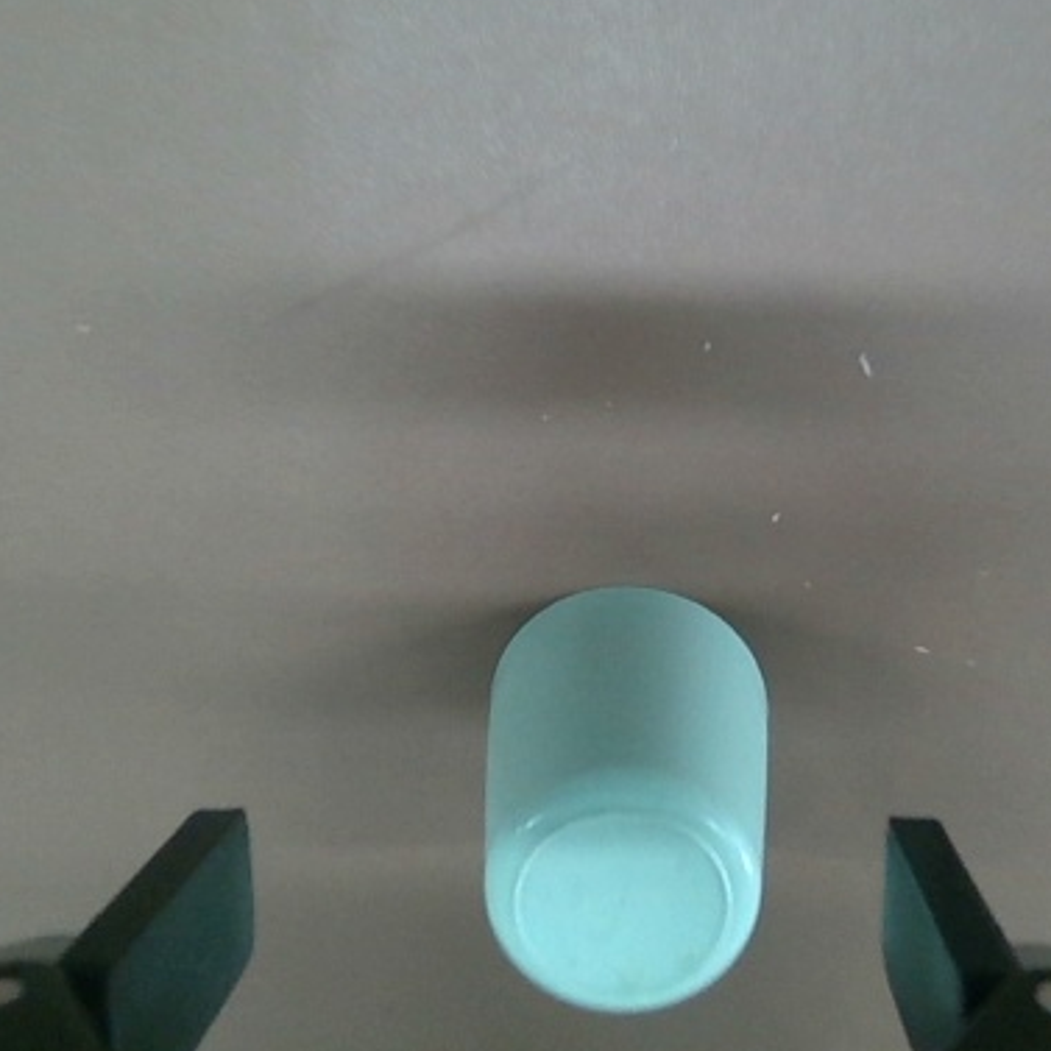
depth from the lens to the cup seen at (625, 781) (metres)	0.214
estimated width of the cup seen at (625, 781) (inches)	2.5
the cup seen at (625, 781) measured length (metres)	0.101
